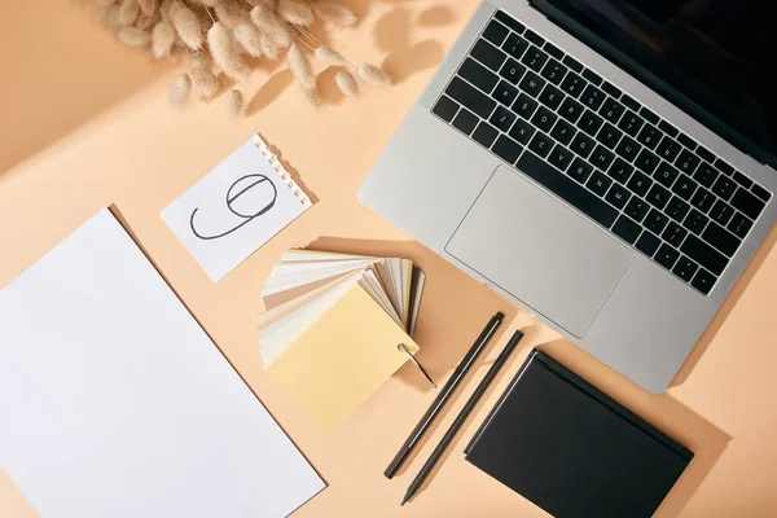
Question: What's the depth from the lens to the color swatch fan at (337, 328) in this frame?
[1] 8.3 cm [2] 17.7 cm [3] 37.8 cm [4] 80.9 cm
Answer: [4] 80.9 cm

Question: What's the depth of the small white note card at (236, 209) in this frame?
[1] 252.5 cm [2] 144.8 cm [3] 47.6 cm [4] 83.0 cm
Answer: [4] 83.0 cm

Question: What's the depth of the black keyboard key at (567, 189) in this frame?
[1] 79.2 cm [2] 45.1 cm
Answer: [1] 79.2 cm

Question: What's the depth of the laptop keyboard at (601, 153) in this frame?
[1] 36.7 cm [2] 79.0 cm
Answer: [2] 79.0 cm

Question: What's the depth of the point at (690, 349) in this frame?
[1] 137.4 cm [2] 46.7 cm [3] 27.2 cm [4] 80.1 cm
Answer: [4] 80.1 cm

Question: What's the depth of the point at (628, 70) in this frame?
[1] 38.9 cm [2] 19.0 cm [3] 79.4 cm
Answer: [3] 79.4 cm

